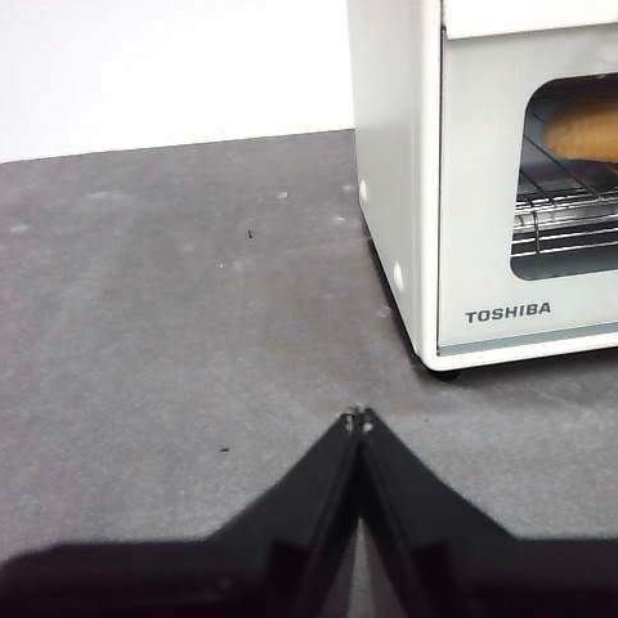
<question>Report the depth value at the oven at 402,155.</question>
<answer>Roughly 25.8 centimeters.</answer>
<question>What is the two-direction offset between the gripper axis and the oven at 402,155?</question>
<answer>1.8 centimeters to the right, 4.5 centimeters up.</answer>
